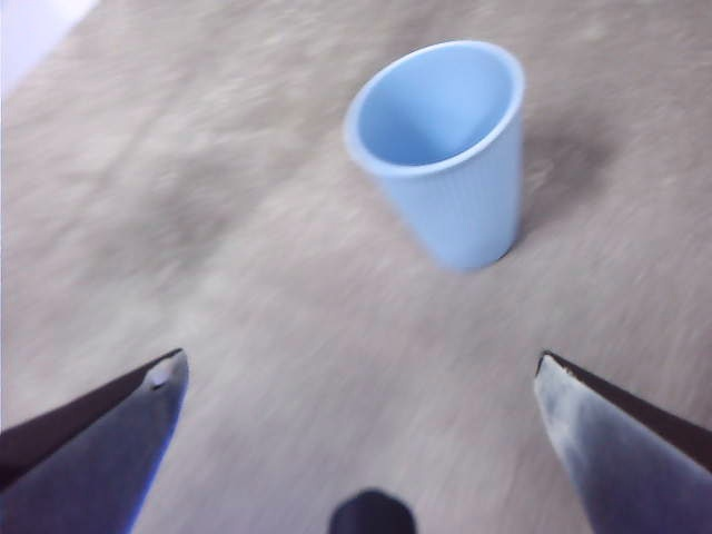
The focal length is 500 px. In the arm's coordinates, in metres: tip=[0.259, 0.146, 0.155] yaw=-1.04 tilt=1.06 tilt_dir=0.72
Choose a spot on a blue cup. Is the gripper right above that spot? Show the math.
Blue cup: at (434, 127)
Spot straight below the gripper: (456, 492)
Offset right in the image ~ 0.020 m (as if seen from straight overhead; perspective puts the point's pixel left of the landing spot)
Offset up in the image ~ 0.175 m
Image right, in the arm's axes = (cos(yaw), sin(yaw)) = (cos(-1.04), sin(-1.04)) = (0.506, -0.862)
Image up, in the arm's axes = (-sin(yaw), cos(yaw)) = (0.862, 0.506)
Move = offset right * image right + offset up * image up = 0.020 * (0.506, -0.862) + 0.175 * (0.862, 0.506) = (0.161, 0.071) m
New position = tip + move = (0.259, 0.146) + (0.161, 0.071) = (0.420, 0.217) m
Distance to move = sqrt(0.161**2 + 0.071**2) = 0.176 m
Lined up (within 0.02 m)? 0.176 >= 0.02, so no
